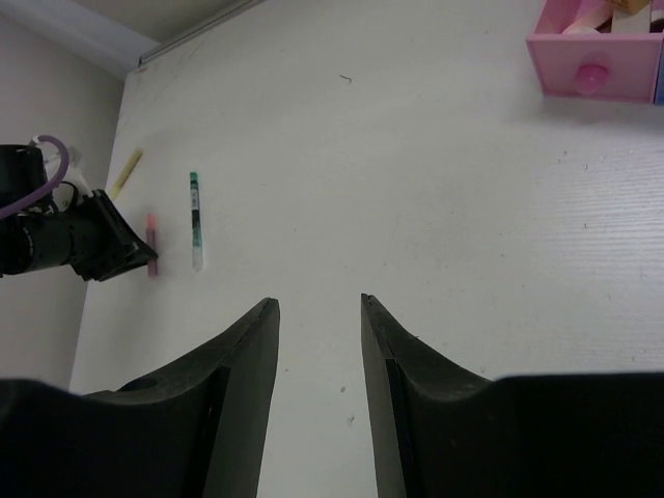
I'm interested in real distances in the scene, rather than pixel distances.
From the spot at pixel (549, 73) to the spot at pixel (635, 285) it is 0.160 meters.
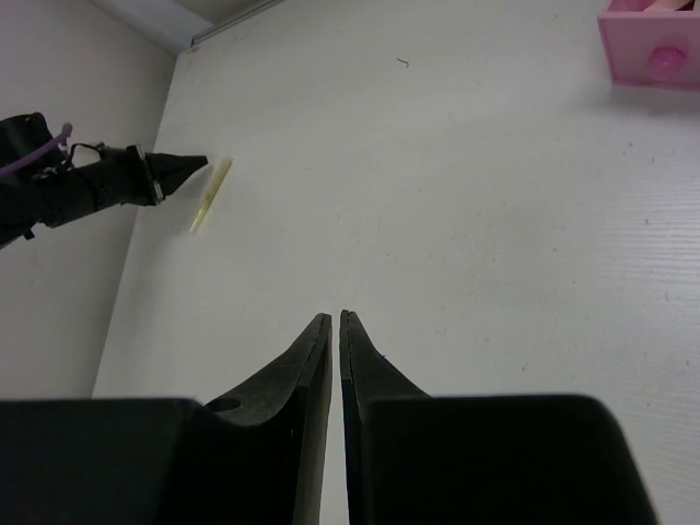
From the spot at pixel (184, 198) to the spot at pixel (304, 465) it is 0.652 meters.
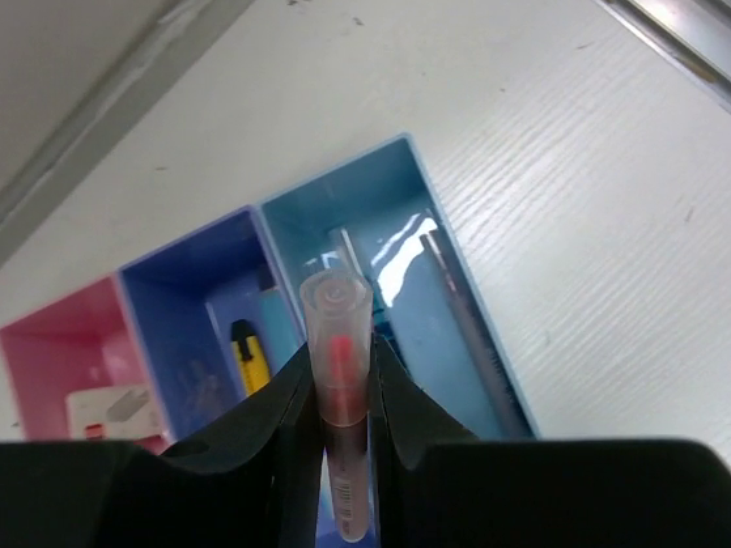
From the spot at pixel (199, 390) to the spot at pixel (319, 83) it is 0.186 meters.
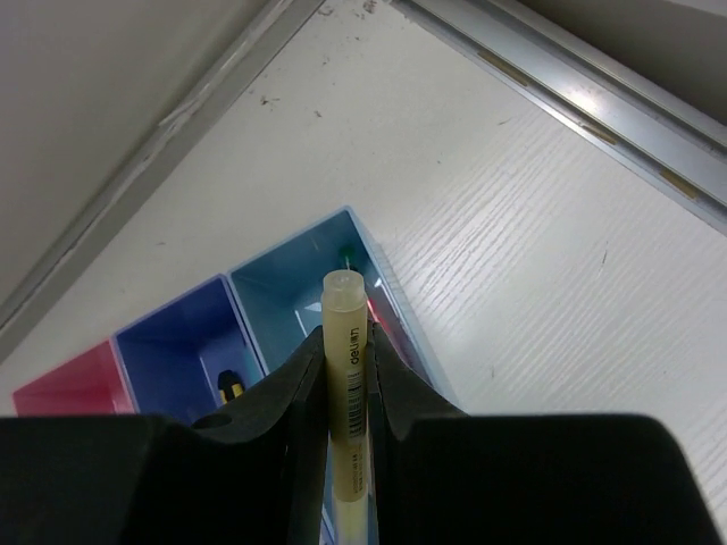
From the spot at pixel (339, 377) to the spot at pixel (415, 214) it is 0.184 meters.
